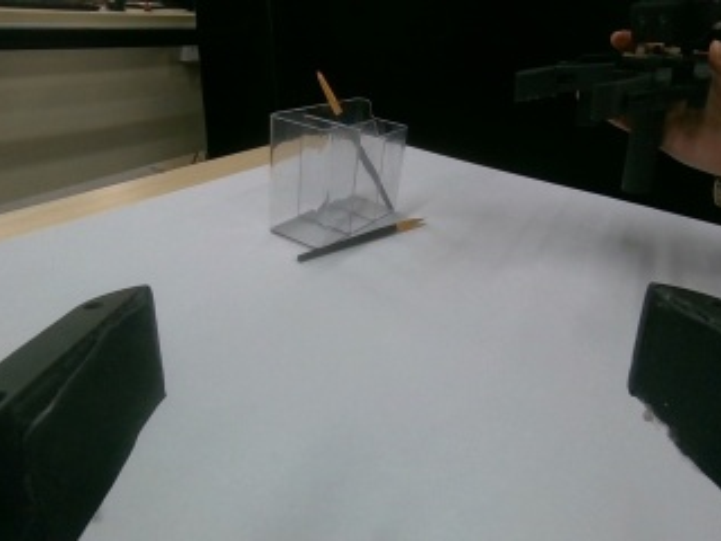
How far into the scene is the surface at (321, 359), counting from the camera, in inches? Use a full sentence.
The estimated depth of the surface at (321, 359) from the camera is 11.4 in.
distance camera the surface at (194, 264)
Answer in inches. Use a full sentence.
Along the camera's viewing axis, the surface at (194, 264) is 14.4 in out.
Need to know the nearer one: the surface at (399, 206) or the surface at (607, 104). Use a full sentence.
In the depth comparison of the surface at (399, 206) and the surface at (607, 104), the closer one is the surface at (607, 104).
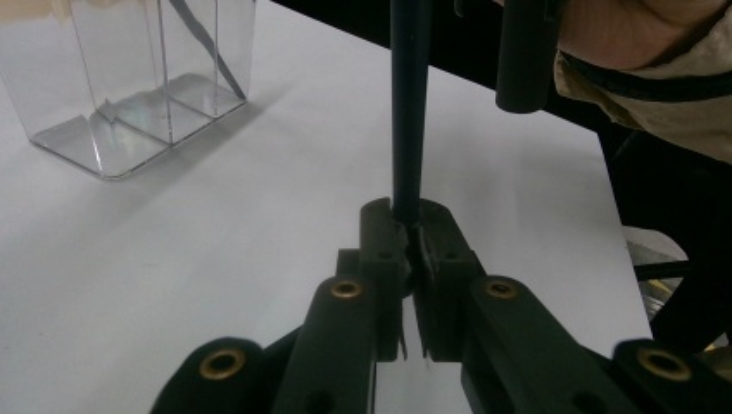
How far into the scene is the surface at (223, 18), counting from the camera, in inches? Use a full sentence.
The estimated depth of the surface at (223, 18) from the camera is 8.6 in.
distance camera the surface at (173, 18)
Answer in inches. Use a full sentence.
Along the camera's viewing axis, the surface at (173, 18) is 7.2 in out.
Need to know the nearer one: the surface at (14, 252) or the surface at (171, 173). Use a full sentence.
In the depth comparison of the surface at (14, 252) and the surface at (171, 173), the closer one is the surface at (14, 252).
